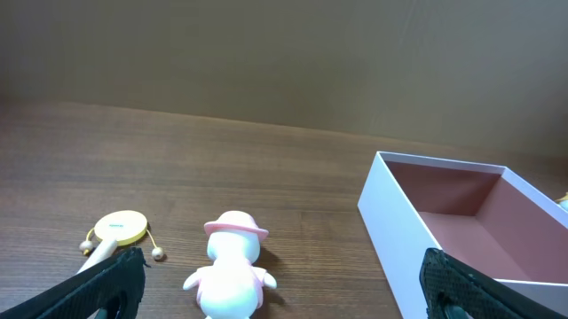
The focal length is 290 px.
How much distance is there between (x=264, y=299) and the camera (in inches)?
10.61

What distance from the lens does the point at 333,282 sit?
297mm

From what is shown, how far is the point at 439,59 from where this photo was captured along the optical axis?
570 millimetres

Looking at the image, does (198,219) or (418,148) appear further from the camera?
(418,148)

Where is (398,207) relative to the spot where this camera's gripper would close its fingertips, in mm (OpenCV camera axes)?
(116, 14, 195)

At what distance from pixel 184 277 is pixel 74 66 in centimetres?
49.7

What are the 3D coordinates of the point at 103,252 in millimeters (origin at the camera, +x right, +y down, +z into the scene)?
(-173, 88, 272)

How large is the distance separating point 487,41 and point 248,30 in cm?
46.2

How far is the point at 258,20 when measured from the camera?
51.7 centimetres

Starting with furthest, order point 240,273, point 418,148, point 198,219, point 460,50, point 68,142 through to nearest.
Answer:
point 418,148 > point 460,50 > point 68,142 > point 198,219 > point 240,273

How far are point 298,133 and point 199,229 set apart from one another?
33.0cm

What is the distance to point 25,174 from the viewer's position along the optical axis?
36.8 centimetres

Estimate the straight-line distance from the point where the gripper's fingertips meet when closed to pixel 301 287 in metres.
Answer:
0.21

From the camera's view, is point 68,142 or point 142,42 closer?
point 68,142

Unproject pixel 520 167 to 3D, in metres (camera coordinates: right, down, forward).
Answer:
(0.519, 0.017, 0.627)

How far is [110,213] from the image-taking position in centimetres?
33.4

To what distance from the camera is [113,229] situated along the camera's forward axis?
30.2 cm

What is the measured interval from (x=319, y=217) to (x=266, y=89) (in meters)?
0.31

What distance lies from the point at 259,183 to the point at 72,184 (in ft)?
0.80

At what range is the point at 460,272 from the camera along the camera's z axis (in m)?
0.07

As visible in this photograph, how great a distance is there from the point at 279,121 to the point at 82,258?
0.43 metres

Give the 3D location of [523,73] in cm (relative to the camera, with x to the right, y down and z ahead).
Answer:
(49.7, -18.0, 59.3)

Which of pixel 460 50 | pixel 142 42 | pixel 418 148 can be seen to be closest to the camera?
pixel 142 42

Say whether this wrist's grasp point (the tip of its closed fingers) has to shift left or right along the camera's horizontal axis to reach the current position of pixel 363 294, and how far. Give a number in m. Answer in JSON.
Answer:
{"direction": "right", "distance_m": 0.081}

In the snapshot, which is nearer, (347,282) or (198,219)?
(347,282)

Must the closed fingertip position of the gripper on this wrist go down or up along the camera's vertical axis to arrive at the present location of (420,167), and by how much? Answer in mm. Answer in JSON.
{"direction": "up", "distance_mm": 25}

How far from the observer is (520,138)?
675mm
